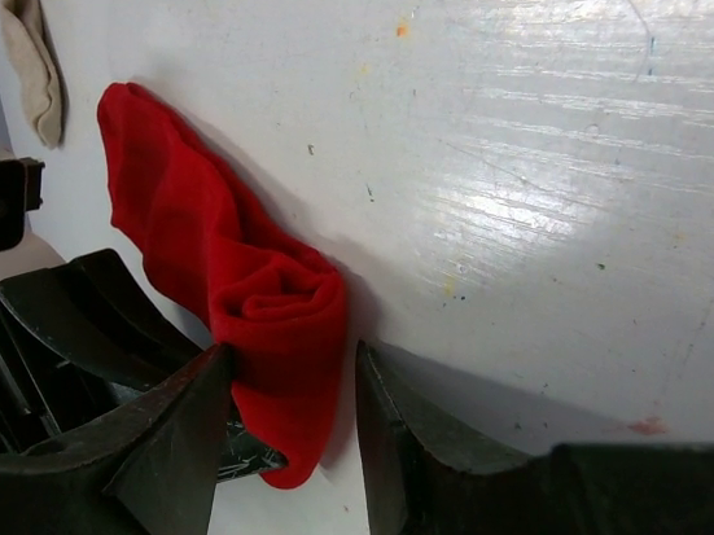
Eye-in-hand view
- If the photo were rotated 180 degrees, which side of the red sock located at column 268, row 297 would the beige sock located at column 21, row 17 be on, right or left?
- right
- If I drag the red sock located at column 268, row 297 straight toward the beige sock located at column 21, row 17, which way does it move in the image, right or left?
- left
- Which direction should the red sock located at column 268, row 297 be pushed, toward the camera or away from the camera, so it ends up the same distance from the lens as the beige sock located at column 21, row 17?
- away from the camera
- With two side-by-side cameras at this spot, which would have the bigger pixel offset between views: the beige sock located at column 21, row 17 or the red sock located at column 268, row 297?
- the red sock
